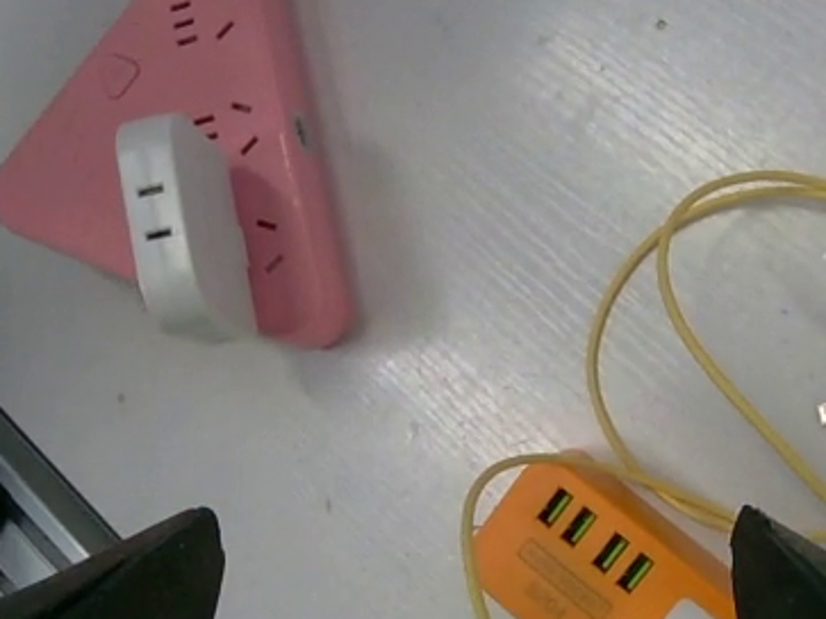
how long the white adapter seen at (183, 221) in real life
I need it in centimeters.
approximately 6.4 cm

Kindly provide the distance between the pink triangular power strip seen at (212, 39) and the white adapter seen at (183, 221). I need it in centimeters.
approximately 9.8 cm

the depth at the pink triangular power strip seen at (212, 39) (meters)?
approximately 0.309 m

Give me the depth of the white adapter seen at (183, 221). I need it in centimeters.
approximately 25.0 cm

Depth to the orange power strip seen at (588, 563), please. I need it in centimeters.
approximately 27.5 cm

